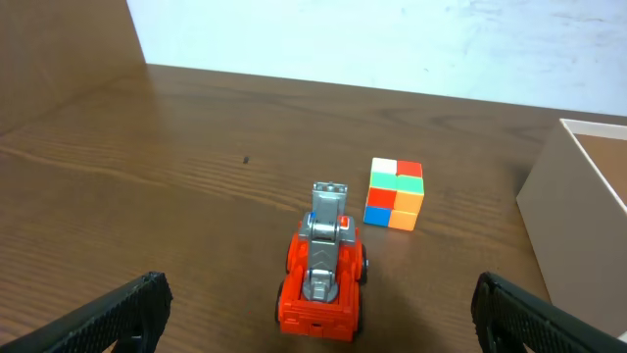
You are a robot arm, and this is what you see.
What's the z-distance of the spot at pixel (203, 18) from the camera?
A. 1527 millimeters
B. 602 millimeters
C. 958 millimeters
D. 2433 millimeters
B. 602 millimeters

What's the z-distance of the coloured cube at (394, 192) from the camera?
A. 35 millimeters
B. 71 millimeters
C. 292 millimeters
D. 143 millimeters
C. 292 millimeters

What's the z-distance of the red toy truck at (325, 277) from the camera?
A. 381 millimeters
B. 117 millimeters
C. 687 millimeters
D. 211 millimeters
D. 211 millimeters

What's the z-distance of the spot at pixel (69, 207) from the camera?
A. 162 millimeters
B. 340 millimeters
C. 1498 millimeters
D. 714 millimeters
B. 340 millimeters

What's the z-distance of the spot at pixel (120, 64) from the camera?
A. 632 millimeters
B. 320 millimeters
A. 632 millimeters

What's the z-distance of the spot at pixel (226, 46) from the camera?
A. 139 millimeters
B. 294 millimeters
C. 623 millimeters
C. 623 millimeters

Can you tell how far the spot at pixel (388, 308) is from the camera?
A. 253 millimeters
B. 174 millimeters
A. 253 millimeters

